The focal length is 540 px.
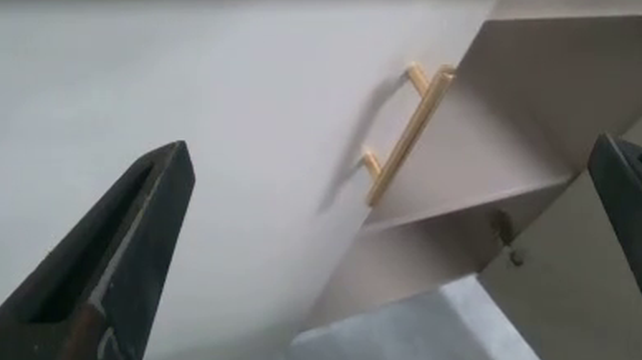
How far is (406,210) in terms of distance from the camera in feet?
1.858

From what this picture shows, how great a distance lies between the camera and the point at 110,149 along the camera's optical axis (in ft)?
1.022

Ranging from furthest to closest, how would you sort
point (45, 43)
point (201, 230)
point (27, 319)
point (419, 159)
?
1. point (419, 159)
2. point (201, 230)
3. point (45, 43)
4. point (27, 319)

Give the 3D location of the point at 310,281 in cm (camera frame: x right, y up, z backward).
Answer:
(-1.1, -11.6, -61.6)

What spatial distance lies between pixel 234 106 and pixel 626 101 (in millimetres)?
516

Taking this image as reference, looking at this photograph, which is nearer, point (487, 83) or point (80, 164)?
point (80, 164)

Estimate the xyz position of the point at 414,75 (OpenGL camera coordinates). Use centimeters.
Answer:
(6.2, 6.9, -35.3)

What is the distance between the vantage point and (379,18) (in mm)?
301

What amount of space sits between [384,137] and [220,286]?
9.17 inches

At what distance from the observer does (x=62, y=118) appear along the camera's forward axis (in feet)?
0.906

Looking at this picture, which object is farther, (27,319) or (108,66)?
(108,66)

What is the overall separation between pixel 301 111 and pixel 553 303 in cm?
63.2

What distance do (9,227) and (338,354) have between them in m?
0.694

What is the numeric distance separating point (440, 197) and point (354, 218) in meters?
0.122

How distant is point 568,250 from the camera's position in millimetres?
741

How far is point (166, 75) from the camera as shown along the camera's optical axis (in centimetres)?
27.8

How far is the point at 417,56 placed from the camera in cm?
34.4

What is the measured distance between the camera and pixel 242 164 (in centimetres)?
37.5

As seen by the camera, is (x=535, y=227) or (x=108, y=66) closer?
(x=108, y=66)

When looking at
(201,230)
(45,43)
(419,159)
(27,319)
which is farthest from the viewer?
(419,159)

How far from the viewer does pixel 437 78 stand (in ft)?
1.145

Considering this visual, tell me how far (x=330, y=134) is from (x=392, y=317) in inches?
27.84

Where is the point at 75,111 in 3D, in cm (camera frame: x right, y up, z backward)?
(-12.2, 3.4, -27.6)
